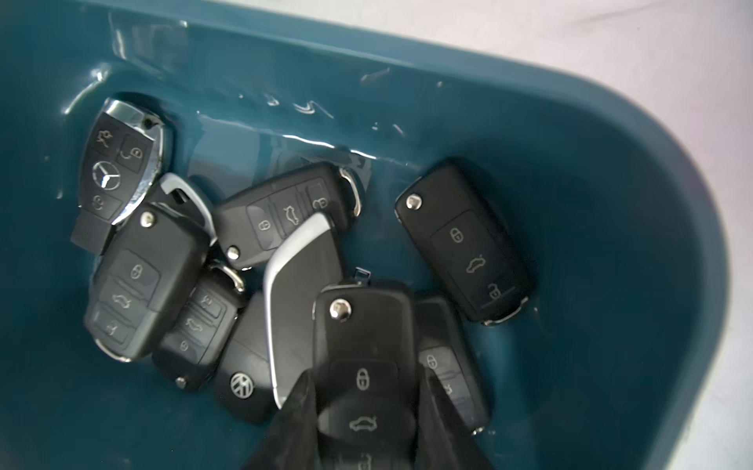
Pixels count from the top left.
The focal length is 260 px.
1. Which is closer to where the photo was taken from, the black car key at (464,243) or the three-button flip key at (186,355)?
black car key
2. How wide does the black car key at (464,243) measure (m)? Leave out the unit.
0.032
